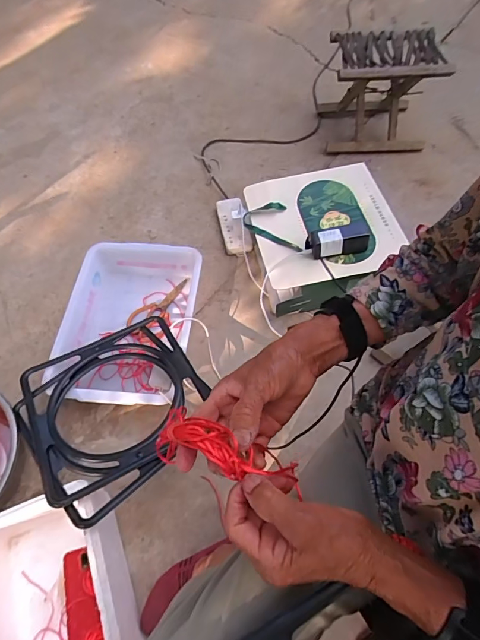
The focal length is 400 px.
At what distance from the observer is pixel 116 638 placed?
1.931ft

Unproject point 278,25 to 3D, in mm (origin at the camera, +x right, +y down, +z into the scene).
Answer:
(167, -1268, 1698)

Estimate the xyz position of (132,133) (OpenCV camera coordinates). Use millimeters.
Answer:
(-383, -661, 1403)

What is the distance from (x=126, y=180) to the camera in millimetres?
1303

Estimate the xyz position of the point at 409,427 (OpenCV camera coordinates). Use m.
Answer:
(0.137, 0.087, 0.321)

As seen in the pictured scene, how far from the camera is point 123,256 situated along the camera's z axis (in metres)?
1.070

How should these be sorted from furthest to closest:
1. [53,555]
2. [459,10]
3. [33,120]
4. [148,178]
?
[459,10]
[33,120]
[148,178]
[53,555]

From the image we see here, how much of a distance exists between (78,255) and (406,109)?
3.901 ft

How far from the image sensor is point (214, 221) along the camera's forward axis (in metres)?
1.194

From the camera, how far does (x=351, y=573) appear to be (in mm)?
286

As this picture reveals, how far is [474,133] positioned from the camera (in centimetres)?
133.2

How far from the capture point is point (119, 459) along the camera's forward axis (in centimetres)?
71.8

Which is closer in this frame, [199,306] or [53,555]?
[53,555]

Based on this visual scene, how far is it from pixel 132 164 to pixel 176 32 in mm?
856

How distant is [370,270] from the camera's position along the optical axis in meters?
0.931

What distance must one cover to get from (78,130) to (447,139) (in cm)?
128.8

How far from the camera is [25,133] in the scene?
1.443 metres

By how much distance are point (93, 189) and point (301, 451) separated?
103.8 centimetres

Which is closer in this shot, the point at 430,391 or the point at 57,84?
the point at 430,391

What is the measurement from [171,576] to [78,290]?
67.9 cm

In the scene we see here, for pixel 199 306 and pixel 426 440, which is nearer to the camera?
pixel 426 440

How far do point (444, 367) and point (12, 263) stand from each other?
3.914ft

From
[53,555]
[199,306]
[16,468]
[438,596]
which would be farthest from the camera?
[199,306]
